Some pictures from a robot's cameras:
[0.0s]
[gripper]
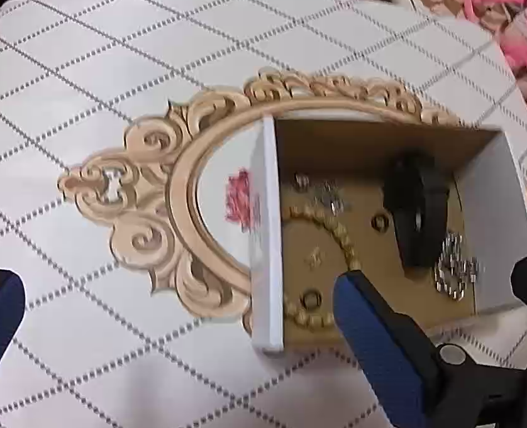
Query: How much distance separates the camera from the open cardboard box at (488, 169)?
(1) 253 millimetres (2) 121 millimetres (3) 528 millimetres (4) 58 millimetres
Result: 1
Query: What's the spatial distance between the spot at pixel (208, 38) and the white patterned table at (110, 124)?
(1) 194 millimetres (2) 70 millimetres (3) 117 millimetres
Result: 3
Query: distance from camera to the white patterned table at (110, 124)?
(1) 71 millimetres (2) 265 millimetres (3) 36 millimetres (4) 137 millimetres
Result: 2
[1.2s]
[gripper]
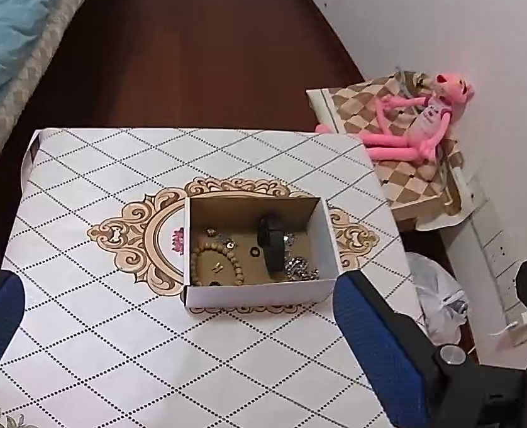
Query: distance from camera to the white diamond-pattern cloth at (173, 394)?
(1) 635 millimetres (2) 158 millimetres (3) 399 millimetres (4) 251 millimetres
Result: 3
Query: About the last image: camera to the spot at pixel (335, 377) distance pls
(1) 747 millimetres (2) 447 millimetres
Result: 2
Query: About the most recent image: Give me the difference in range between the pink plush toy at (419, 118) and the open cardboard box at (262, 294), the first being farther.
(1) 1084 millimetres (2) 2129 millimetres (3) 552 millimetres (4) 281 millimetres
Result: 3
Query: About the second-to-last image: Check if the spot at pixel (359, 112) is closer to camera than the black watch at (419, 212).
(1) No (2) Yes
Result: 1
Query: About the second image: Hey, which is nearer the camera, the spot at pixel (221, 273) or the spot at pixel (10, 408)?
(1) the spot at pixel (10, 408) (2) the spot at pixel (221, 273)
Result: 1
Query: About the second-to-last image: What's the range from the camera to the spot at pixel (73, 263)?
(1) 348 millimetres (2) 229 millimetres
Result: 2
